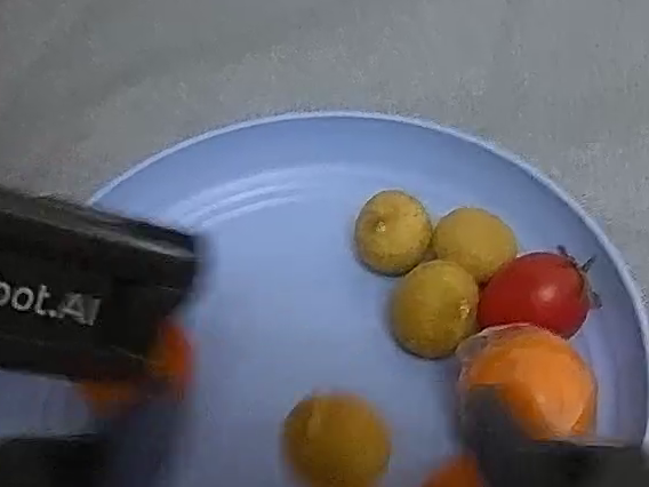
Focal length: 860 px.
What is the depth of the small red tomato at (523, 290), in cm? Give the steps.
True span ≈ 3.1 cm
Opposite edges: (484, 286), (591, 298)
Apparent span = √((591 - 484)² + (298 - 286)²) = 108 px
Distance = focal length · true span / apparent span = 860 · 3.1 / 108 = 24.7 cm
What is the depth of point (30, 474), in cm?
8.4
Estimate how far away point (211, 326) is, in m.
0.270
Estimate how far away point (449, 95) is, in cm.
33.2
